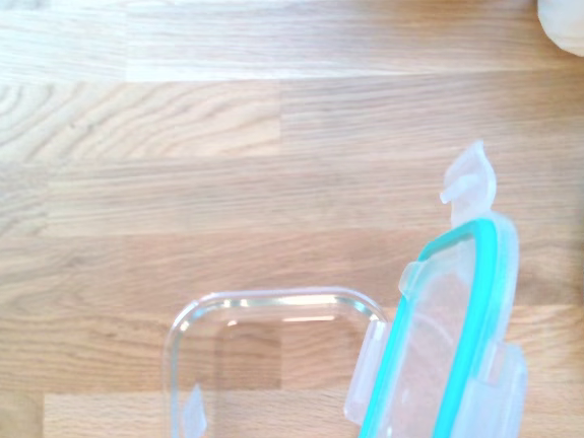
### What's the distance from my viewpoint to the point at (95, 411), in mm?
390

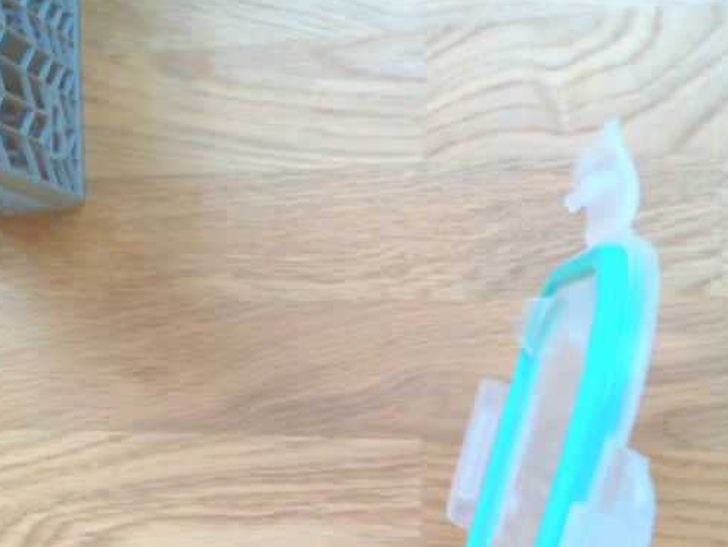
### What's the distance from my viewpoint to the point at (0, 391), in mm?
357

